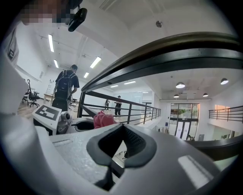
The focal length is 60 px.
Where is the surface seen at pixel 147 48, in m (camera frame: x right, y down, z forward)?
(0.056, -0.113, 0.109)

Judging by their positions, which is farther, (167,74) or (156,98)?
(156,98)

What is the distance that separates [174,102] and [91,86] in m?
7.189

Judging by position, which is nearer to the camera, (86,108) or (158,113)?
(86,108)

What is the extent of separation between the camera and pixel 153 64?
0.108 m

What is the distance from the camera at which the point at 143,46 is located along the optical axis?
117 mm

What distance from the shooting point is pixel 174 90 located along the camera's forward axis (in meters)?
4.082

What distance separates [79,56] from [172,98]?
8.784 metres

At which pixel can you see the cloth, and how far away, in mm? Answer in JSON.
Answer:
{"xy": [102, 119], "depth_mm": 139}

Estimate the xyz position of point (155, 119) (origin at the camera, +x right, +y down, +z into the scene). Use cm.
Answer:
(233.3, 166.0, 366.5)

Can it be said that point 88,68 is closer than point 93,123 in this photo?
No

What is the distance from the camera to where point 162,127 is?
487.8 centimetres

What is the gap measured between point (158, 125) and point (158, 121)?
6.917 feet

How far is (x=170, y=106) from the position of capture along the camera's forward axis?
5.086 m

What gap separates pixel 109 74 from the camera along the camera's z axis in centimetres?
21.5

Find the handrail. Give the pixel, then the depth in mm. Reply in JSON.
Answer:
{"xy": [170, 57], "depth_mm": 81}

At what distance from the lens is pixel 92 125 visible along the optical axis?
0.528 feet

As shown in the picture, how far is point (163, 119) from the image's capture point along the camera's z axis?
5.177 meters

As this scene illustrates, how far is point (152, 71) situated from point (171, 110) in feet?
23.405
